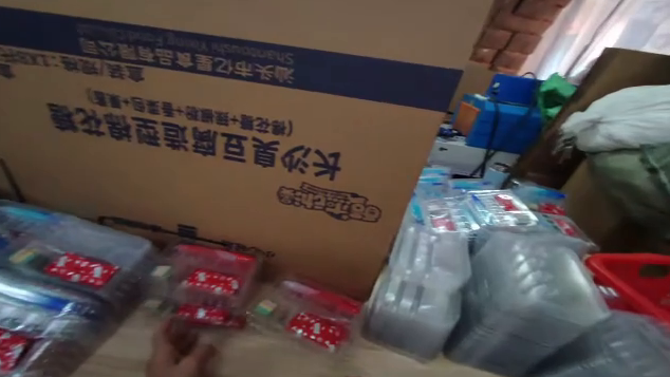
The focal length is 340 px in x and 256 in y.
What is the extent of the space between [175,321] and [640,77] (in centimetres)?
158.3

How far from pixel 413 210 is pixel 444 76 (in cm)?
41.6

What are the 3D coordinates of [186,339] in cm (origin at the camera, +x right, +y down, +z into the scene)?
(-20.6, 27.8, 47.5)

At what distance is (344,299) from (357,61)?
447 mm

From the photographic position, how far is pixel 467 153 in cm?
166.5

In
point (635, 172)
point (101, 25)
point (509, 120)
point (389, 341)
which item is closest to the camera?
point (101, 25)

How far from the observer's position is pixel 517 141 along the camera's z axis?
163.1 cm

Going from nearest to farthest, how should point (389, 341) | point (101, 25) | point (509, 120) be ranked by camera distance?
point (101, 25) → point (389, 341) → point (509, 120)

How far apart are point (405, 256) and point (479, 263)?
11.5cm

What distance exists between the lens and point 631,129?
1.023 metres

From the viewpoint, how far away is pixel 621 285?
0.547 meters

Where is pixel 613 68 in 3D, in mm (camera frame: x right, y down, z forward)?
(932, -534, 1113)

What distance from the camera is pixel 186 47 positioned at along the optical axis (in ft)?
1.166

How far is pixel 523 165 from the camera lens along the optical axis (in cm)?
162.2

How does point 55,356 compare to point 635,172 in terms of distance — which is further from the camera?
point 635,172

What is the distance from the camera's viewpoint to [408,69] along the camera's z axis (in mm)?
327

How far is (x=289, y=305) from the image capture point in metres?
0.510

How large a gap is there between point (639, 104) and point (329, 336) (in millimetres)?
1254

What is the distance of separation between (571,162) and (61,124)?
1.599 metres

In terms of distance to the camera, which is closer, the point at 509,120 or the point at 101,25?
the point at 101,25

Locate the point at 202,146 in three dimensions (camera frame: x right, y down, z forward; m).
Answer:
(-0.176, -0.075, 0.441)

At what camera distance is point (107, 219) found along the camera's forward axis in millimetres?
585
